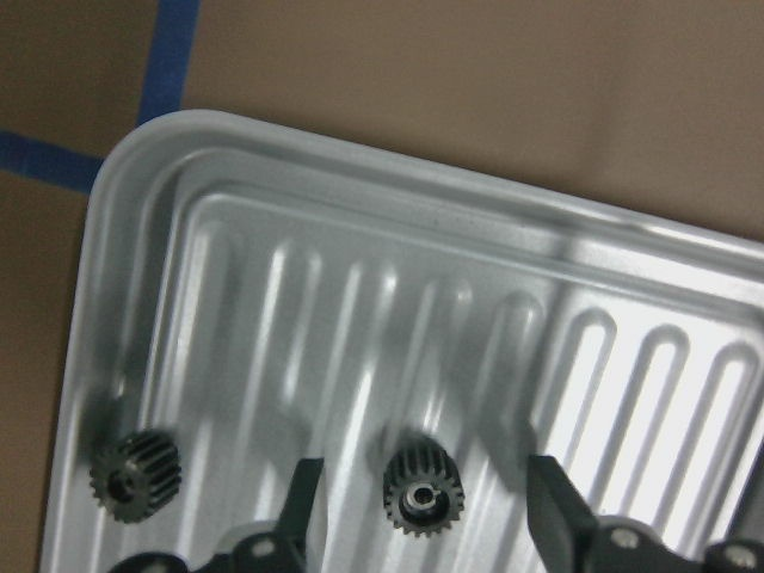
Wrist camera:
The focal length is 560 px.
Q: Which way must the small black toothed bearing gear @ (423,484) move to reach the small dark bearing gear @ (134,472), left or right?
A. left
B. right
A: A.
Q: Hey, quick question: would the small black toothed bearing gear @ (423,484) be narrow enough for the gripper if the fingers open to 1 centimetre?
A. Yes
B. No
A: B.
